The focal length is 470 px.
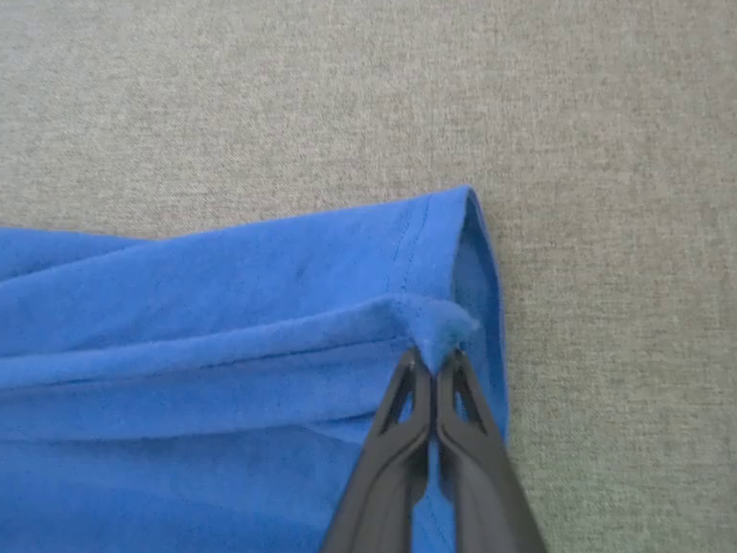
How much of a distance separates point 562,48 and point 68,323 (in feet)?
0.644

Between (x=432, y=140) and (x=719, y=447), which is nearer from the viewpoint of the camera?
(x=719, y=447)

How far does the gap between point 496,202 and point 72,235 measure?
0.481 feet

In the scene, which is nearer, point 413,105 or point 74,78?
point 413,105

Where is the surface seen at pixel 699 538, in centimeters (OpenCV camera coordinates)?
(9.0, 7.1, 11.3)

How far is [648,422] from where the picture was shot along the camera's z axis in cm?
12.3

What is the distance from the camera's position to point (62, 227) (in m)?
0.191

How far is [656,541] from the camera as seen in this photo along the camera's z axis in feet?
0.377

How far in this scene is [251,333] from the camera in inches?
5.47

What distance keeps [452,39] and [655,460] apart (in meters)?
0.165

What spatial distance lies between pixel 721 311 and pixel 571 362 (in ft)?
0.160

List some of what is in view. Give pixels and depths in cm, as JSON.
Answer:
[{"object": "hem", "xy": [438, 235], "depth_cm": 13.7}]

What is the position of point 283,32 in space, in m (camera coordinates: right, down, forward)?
(-0.035, -0.101, 0.205)

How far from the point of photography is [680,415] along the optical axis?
12.2 cm

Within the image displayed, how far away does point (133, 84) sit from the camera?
0.690ft

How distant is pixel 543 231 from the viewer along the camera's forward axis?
14.8cm

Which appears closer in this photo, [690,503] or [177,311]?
[690,503]

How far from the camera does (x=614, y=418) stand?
12.6 centimetres
